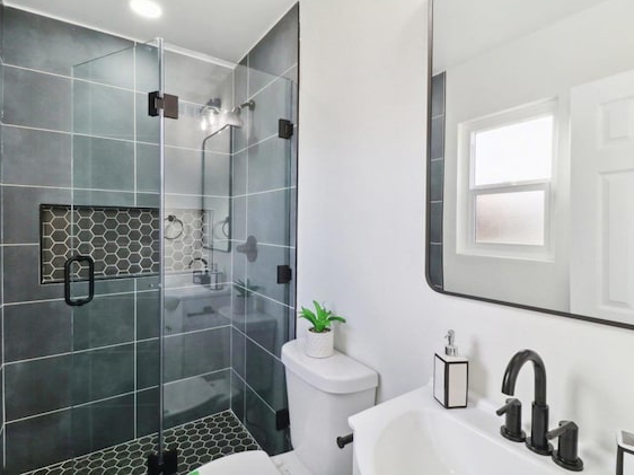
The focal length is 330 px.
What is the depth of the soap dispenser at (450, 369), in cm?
81.6
